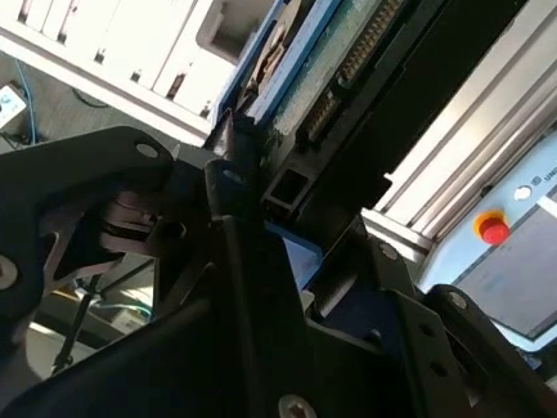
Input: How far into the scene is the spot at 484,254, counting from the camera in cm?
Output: ~61.2 cm
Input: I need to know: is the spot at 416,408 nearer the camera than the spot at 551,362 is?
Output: yes
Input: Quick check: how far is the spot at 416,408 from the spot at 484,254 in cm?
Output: ~57.7 cm
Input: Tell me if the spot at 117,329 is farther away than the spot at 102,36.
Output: yes
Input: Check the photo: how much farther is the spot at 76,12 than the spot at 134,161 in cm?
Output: ~37.6 cm
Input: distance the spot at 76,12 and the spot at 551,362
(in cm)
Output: ~199.8 cm
